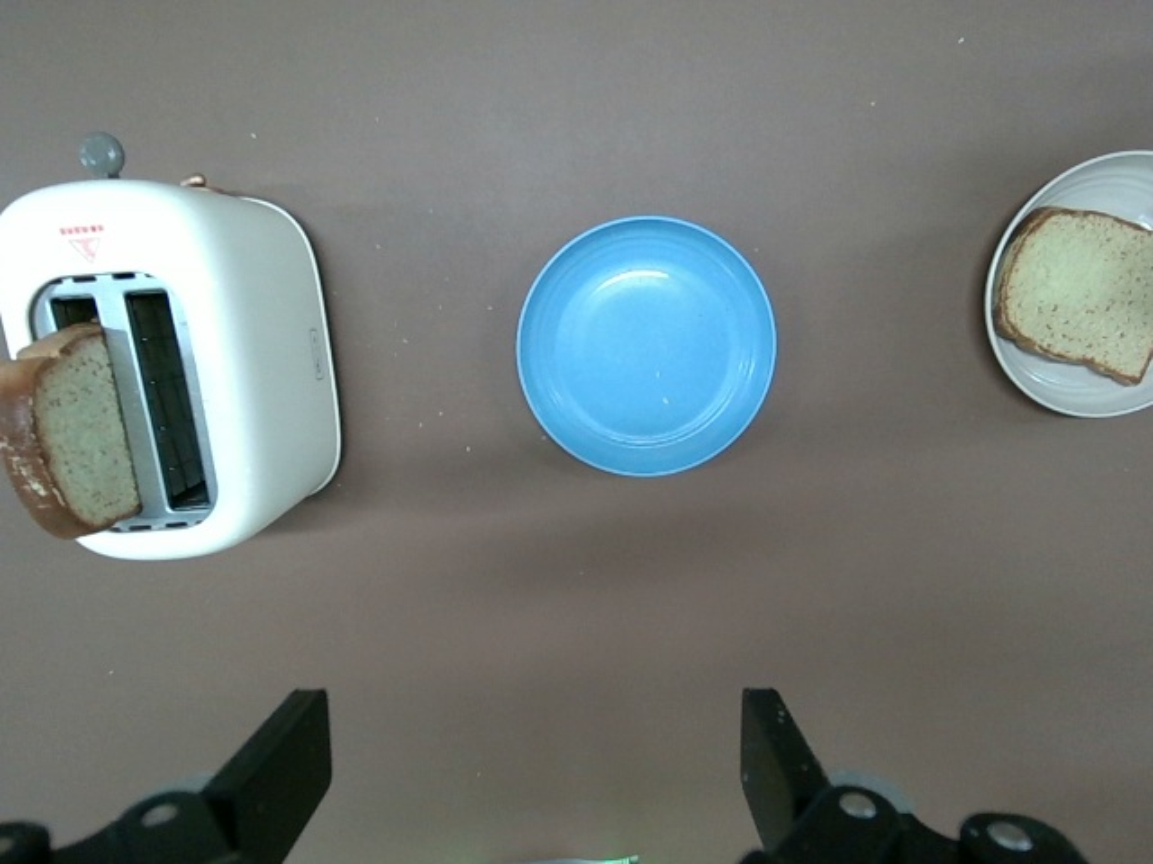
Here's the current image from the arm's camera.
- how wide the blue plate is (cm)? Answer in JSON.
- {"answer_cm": 20.0}
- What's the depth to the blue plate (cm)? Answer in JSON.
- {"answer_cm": 54.8}
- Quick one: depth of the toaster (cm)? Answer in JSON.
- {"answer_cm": 41.2}
